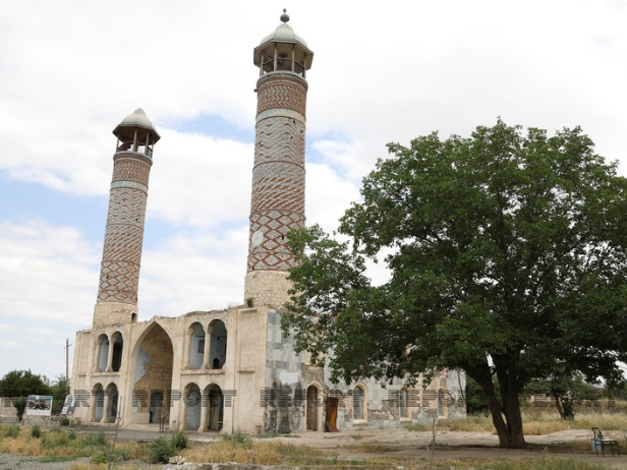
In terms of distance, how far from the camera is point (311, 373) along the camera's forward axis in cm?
2189

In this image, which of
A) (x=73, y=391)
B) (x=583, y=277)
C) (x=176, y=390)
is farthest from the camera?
(x=73, y=391)

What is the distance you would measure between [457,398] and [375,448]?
18822 mm

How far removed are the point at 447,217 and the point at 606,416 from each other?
19063mm

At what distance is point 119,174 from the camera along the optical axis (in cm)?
3029

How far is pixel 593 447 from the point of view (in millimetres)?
12543

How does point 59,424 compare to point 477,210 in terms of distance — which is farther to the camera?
point 59,424

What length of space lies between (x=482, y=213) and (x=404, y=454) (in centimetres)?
544

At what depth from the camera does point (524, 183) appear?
12.1 metres

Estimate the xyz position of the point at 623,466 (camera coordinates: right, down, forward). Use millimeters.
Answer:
(5110, 3818, 9353)

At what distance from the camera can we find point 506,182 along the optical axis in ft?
39.7

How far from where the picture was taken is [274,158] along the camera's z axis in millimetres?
23778

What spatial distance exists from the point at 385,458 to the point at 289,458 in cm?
189

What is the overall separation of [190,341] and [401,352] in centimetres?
1274

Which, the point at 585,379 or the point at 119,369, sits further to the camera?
the point at 119,369

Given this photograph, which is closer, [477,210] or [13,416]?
[477,210]

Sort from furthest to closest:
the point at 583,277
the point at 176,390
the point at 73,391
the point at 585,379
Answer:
the point at 73,391 → the point at 176,390 → the point at 585,379 → the point at 583,277

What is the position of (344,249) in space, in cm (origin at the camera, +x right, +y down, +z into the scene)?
(76, 36, 1390)

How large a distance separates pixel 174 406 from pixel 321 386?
603 centimetres

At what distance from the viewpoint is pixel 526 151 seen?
1255cm

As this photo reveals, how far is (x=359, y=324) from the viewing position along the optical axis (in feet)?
39.8

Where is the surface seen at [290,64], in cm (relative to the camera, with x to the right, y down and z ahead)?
(-105, -779, 2590)

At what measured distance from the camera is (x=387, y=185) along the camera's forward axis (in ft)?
45.5
